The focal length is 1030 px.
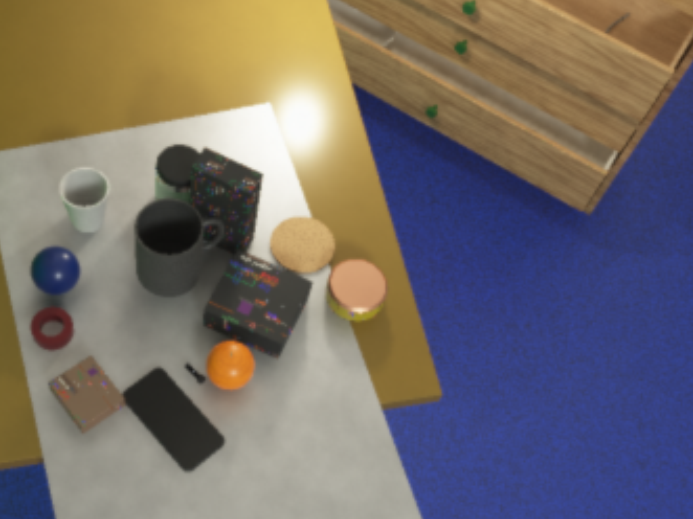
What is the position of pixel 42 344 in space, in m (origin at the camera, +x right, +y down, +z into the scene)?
(-0.401, 0.112, 1.345)

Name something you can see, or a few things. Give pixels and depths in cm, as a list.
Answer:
- can [356, 289]: 143.7 cm
- mug [170, 237]: 145.6 cm
- cup [84, 193]: 145.4 cm
- ball [55, 271]: 134.9 cm

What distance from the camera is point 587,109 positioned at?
2192 millimetres

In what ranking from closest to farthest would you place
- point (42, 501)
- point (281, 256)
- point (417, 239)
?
point (281, 256)
point (42, 501)
point (417, 239)

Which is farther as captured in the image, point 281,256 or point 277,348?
point 281,256

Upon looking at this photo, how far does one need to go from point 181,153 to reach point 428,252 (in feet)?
3.640

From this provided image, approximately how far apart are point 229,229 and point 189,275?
0.284ft

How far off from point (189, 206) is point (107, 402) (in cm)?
28.1

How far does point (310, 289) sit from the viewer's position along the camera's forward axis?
4.711ft

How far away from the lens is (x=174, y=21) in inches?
66.10

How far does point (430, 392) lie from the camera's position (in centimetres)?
141.6

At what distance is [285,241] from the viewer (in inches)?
58.86

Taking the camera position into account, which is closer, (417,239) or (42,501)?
(42,501)

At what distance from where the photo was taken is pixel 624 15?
219.5 centimetres

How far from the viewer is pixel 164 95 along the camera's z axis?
5.254 feet

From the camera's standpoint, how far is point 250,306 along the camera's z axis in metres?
1.383

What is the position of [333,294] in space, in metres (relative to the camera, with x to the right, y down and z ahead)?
(-0.017, 0.048, 1.429)

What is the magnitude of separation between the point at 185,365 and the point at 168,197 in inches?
9.46
